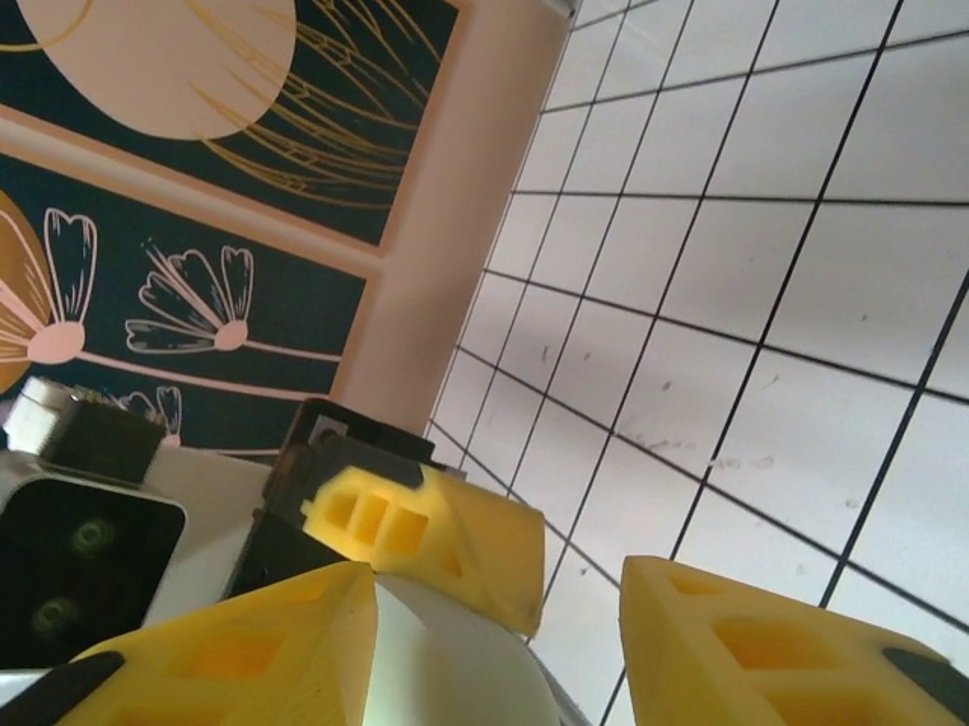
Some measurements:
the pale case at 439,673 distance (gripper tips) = 16 millimeters.
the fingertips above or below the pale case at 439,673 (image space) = Above.
